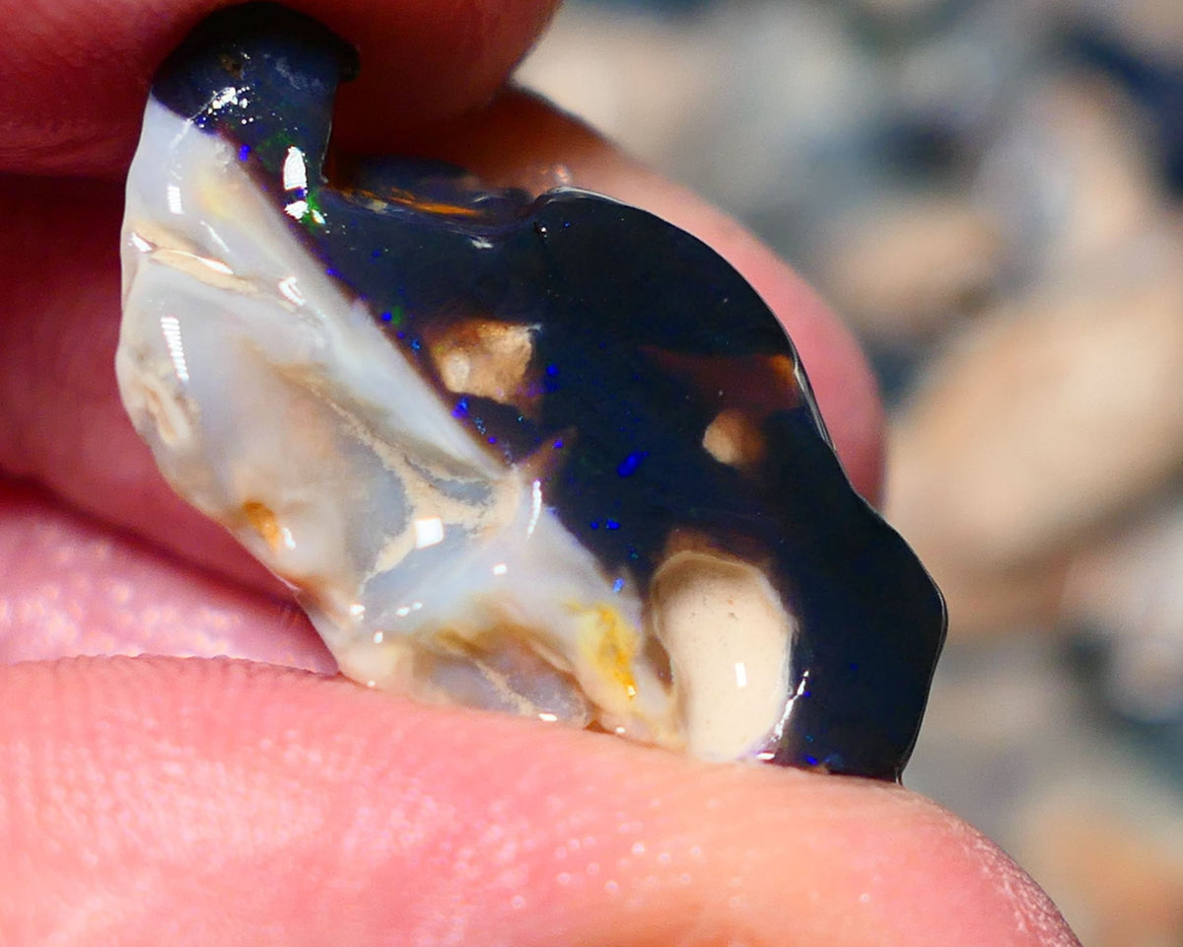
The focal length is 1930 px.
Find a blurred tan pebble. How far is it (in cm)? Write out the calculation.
Location: (913, 264)
Opposite edges: (828, 292), (1001, 236)
Size in pixels = sqrt((1001 - 828)^2 + (292 - 236)^2) = 182 px
Real size: about 1.0 cm
Depth = focal length * real size / size in pixels = 1930 * 1.0 / 182 = 10.6 cm
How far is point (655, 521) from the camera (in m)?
0.039
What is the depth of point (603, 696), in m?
0.039
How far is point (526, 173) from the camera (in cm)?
4.5
